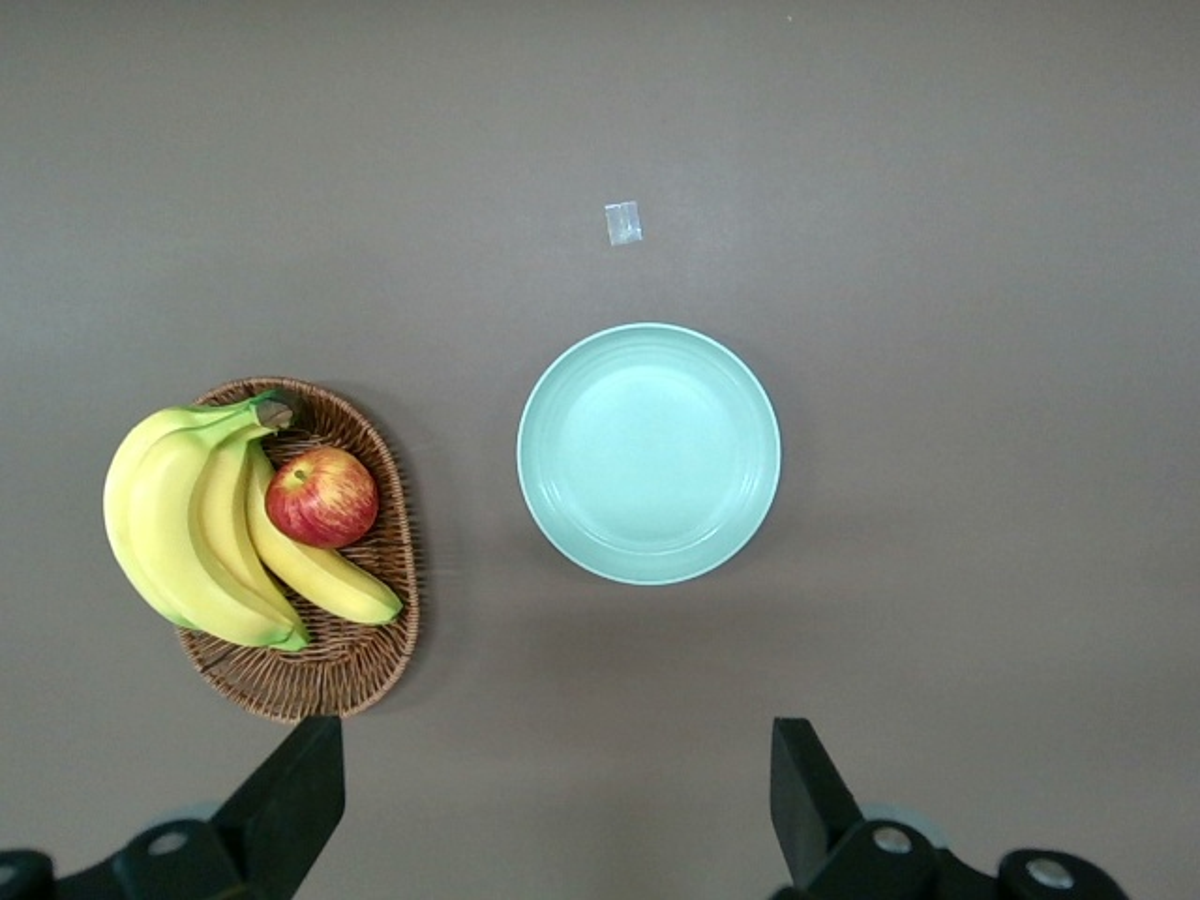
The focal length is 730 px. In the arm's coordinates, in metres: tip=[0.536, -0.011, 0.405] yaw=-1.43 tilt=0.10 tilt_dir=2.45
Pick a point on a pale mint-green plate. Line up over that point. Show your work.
Pale mint-green plate: at (647, 439)
Where the gripper would land: (633, 455)
Error right in the image: about 0.012 m
Error up in the image: about 0.012 m
Image right, in the arm's axes = (cos(yaw), sin(yaw)) = (cos(-1.43), sin(-1.43)) = (0.140, -0.990)
Image up, in the arm's axes = (-sin(yaw), cos(yaw)) = (0.990, 0.140)
Move = error right * image right + error up * image up = 0.012 * (0.140, -0.990) + 0.012 * (0.990, 0.140) = (0.014, -0.010) m
New position = tip + move = (0.536, -0.011) + (0.014, -0.010) = (0.550, -0.021) m
Distance to move = sqrt(0.014^2 + (-0.010)^2) = 0.017 m
Lined up before the move (within 0.02 m)? 0.017 < 0.02, so yes
